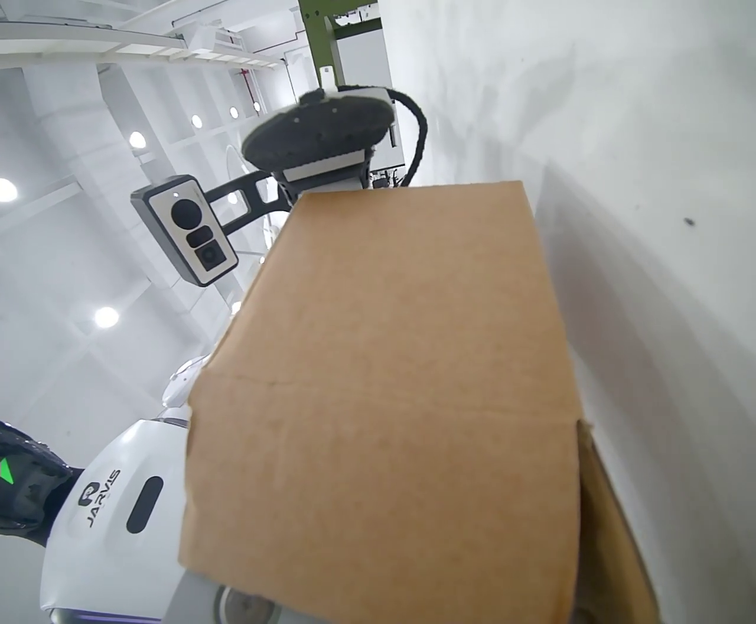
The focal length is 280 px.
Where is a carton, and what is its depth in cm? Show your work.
Pixel: (384, 384)
Opposite edges: (188, 403), (579, 403)
Size in the image = 579 - 188 = 391 px
True size: about 7.9 cm
Depth = focal length * true size / size in the image = 280 * 7.9 / 391 = 5.7 cm
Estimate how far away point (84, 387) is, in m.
3.279
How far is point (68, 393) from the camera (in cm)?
310.8
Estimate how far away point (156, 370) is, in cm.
423.0
